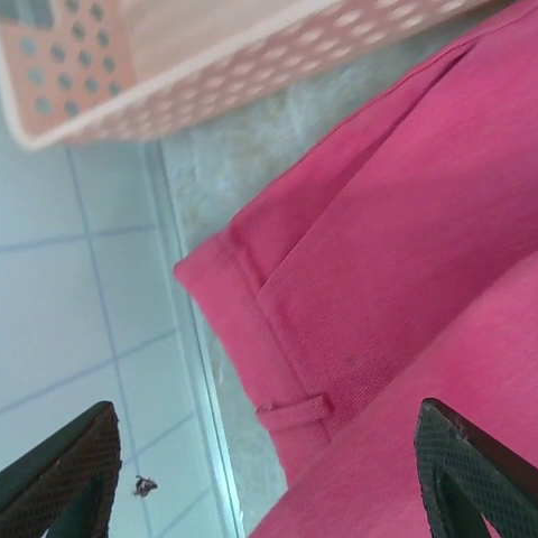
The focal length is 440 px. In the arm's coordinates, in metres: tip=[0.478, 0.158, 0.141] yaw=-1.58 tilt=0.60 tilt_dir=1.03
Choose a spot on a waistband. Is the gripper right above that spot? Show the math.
Waistband: pixel (239, 336)
Where the gripper would land: (410, 297)
Error right in the image ≈ -0.100 m
Error up in the image ≈ -0.036 m
Image right, in the arm's axes = (cos(yaw), sin(yaw)) = (cos(-1.58), sin(-1.58)) = (-0.009, -1.000)
Image up, in the arm's axes = (-sin(yaw), cos(yaw)) = (1.000, -0.009)
Move = error right × image right + error up × image up = -0.100 × (-0.009, -1.000) + (-0.036) × (1.000, -0.009) = (-0.035, 0.100) m
New position = tip + move = (0.478, 0.158) + (-0.035, 0.100) = (0.443, 0.258) m
Length of the move = √((-0.035)² + 0.100²) = 0.106 m
Lined up (within 0.02 m)? 0.106 ≥ 0.02, so no
